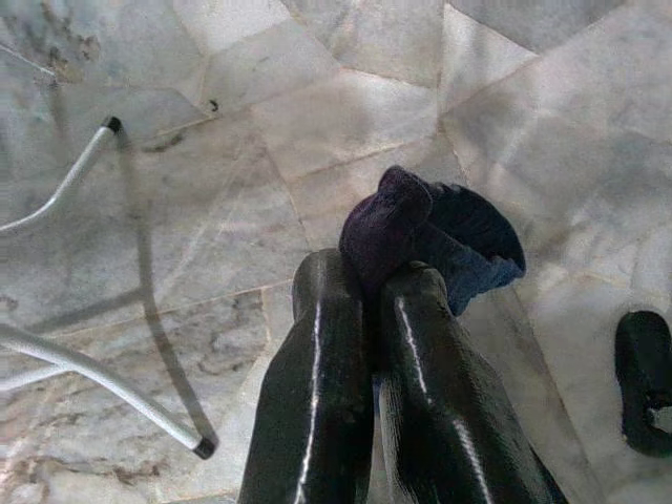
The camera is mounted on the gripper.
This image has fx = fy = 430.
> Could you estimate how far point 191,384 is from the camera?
about 68.0 cm
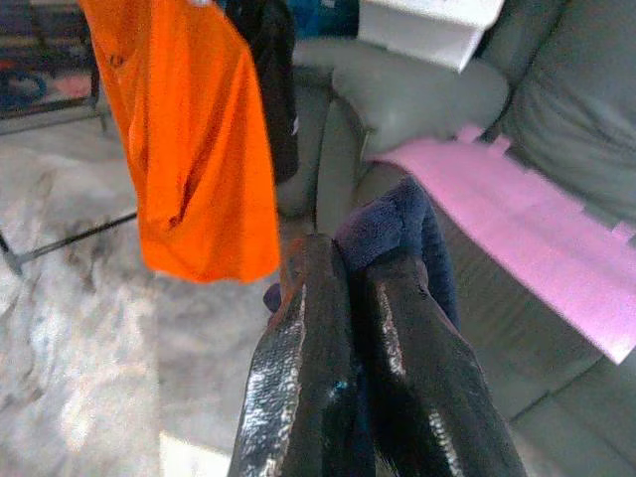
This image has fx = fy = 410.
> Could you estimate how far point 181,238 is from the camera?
about 77.7 cm
